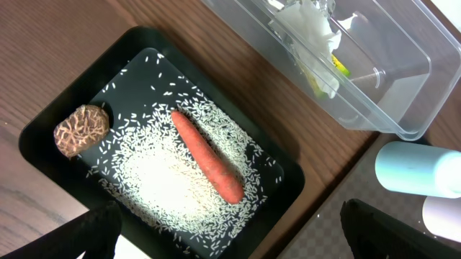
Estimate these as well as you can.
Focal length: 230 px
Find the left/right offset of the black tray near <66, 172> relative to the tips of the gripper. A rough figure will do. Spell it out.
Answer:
nineteen centimetres left
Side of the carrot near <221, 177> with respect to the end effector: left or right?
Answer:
left
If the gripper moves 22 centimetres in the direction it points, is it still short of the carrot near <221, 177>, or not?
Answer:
no
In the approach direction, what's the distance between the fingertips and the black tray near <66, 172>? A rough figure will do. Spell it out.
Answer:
fifteen centimetres
